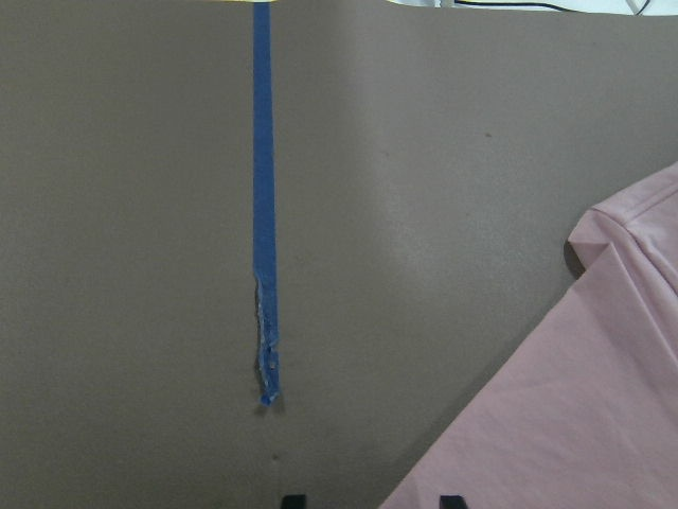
| front-most of the spot at 196,416, the spot at 155,229 | The spot at 196,416. |
